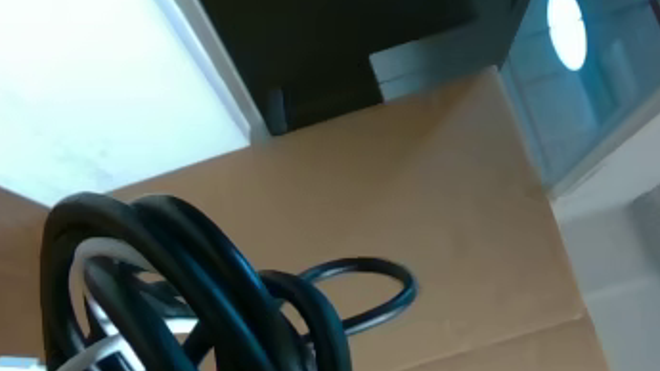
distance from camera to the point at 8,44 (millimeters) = 593
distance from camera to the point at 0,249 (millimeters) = 841
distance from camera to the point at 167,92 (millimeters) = 782
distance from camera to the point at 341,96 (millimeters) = 1031
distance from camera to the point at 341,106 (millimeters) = 1033
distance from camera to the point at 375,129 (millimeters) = 1002
